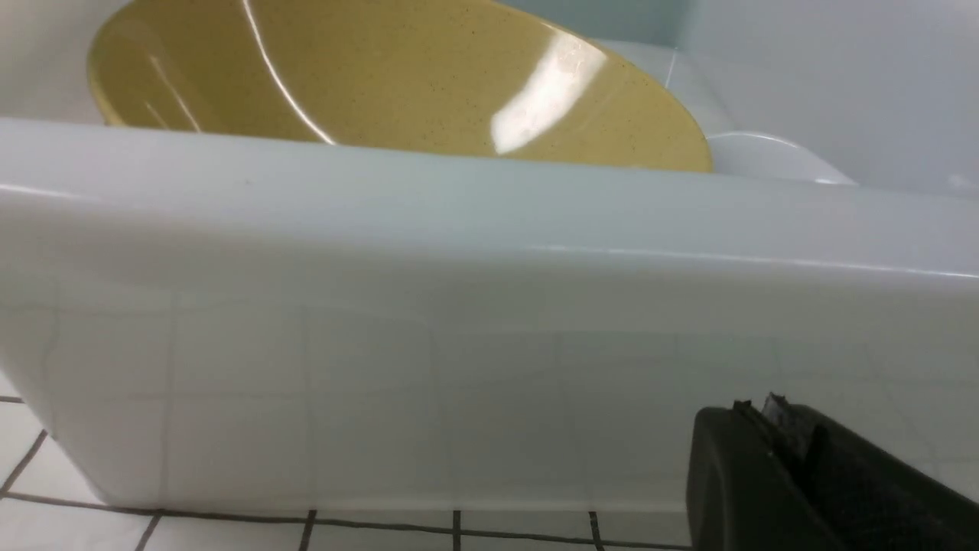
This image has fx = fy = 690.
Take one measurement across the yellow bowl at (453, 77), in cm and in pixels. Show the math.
Physical size ≈ 21.5 cm
Edges: (90, 50), (667, 91)
Apparent size = √((667 − 90)² + (91 − 50)²) = 578 px
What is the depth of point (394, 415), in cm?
17.2
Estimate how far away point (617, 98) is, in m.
0.312
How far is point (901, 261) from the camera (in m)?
0.125
